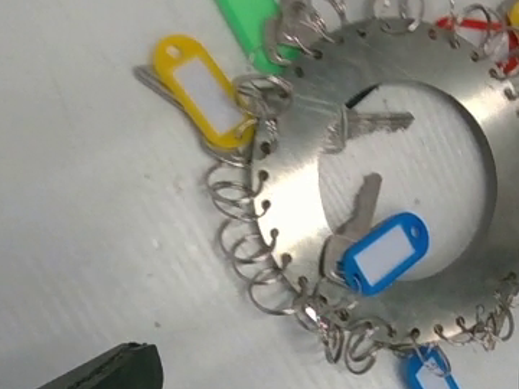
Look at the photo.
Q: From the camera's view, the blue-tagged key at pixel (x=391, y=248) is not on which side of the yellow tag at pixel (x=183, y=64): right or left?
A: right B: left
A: B
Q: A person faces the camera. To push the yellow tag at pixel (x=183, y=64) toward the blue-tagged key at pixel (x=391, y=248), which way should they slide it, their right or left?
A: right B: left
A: B
